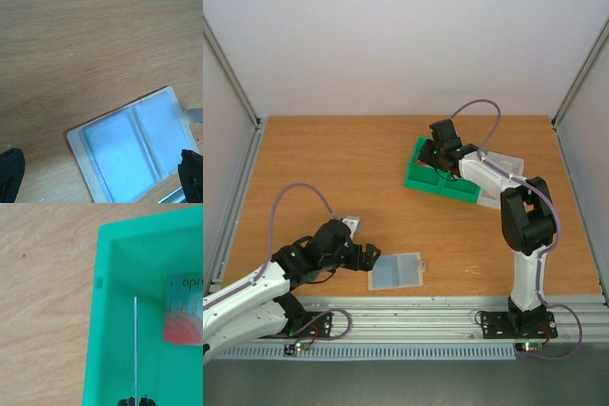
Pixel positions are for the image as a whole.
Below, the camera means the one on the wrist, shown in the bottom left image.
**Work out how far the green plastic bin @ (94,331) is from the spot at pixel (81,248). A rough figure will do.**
15 centimetres

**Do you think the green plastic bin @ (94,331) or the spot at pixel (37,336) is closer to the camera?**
the green plastic bin @ (94,331)

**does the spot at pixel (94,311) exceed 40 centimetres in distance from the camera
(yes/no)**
no

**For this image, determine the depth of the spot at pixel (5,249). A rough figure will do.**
36 centimetres

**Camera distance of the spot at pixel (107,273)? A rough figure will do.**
15 centimetres

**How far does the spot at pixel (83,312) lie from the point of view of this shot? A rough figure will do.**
26 centimetres

